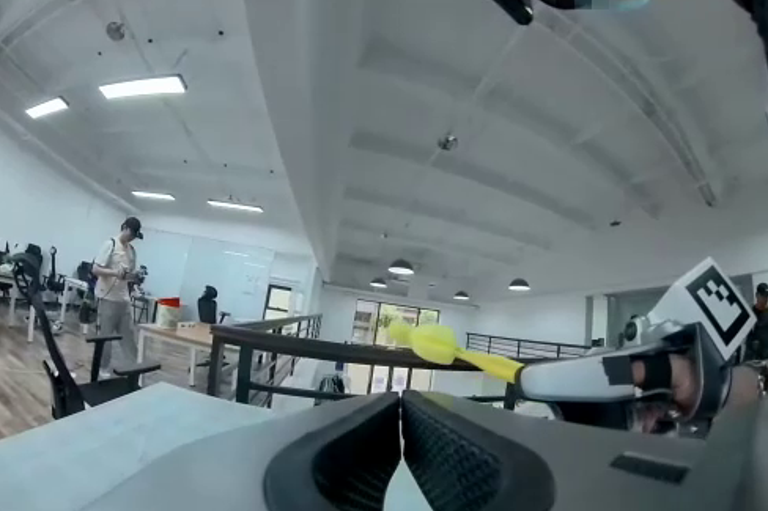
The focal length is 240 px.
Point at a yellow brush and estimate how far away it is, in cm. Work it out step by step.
Location: (432, 341)
Edges: (389, 328), (517, 371)
Size in pixels = √((517 − 389)² + (371 − 328)²) = 135 px
Real size ≈ 10.5 cm
Depth = focal length × real size / size in pixels = 240 × 10.5 / 135 = 18.7 cm
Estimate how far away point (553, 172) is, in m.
3.094
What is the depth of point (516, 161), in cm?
305.6
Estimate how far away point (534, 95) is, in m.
1.940
